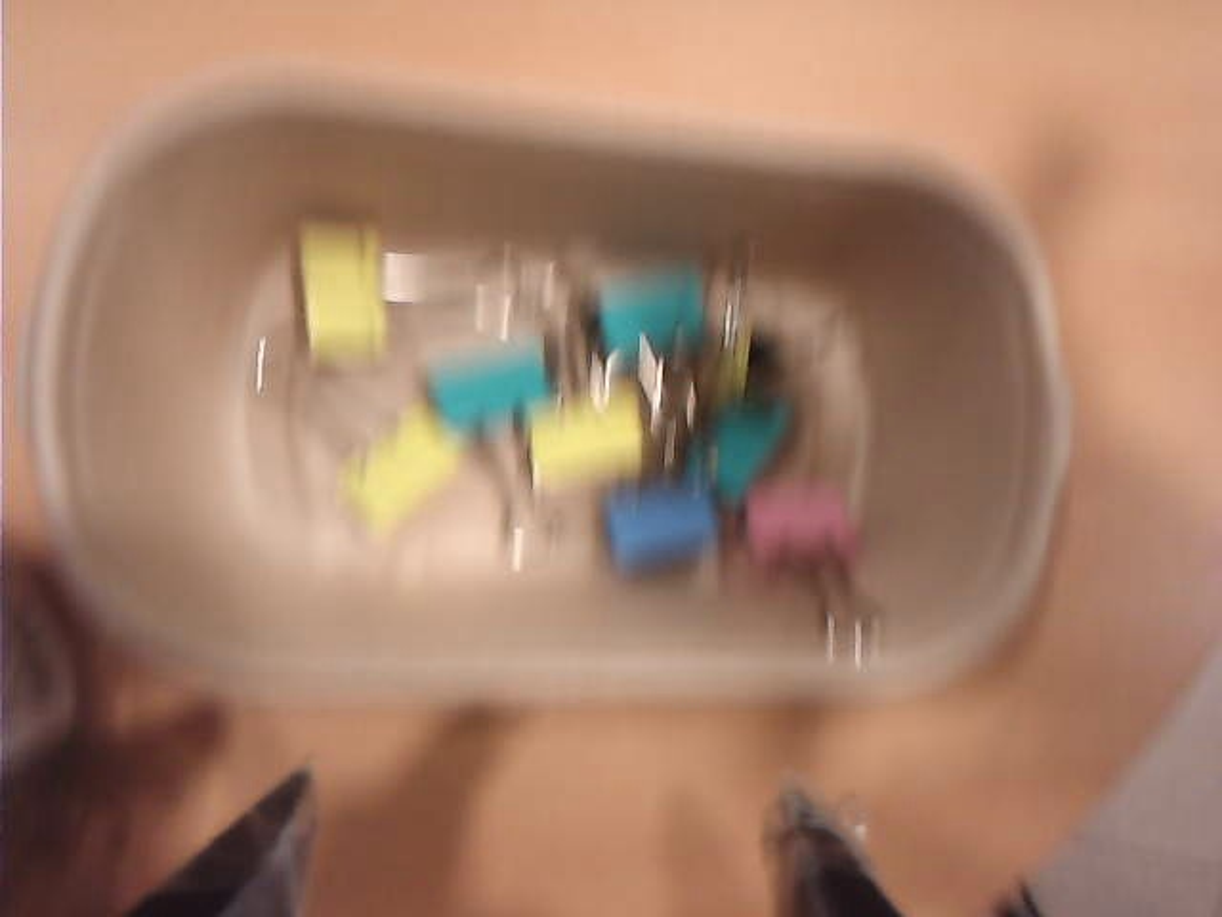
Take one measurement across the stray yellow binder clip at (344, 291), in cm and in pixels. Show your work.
Physical span ≈ 1.5 cm
Edges: (304, 294), (380, 289)
Span in the image = √((380 - 304)² + (294 - 289)²) = 76 px
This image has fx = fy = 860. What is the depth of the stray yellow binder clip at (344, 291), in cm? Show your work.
Distance = focal length × physical span / span in the image = 860 × 1.5 / 76 = 17.0 cm
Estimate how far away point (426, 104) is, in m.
0.153
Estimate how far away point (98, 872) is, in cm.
18.7
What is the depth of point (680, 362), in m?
0.197
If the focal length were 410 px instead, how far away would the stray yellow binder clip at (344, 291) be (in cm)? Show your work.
Distance = focal length × physical span / span in the image = 410 × 1.5 / 76 = 8.1 cm
